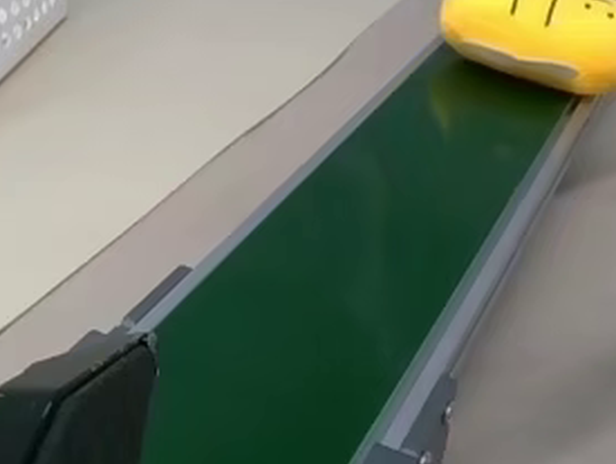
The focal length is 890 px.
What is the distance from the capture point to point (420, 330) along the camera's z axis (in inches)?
10.93

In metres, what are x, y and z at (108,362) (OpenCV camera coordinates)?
(-0.019, 0.013, 0.088)

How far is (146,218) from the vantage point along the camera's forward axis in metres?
0.435

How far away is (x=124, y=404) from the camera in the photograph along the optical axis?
9.0cm

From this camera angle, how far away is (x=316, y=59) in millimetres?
586

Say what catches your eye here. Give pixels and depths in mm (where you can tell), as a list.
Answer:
- belt [330, 328]
- toy [545, 21]: 417 mm

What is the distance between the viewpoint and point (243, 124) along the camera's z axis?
511mm

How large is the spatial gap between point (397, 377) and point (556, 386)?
0.108 meters

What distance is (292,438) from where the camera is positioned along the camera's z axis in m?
0.242

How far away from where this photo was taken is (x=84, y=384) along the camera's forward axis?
8.2cm

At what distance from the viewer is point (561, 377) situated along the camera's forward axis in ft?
1.133

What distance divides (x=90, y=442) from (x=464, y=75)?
380mm

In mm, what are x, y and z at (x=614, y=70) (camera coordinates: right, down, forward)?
(144, -76, 413)

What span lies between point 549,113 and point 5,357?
25.8 centimetres
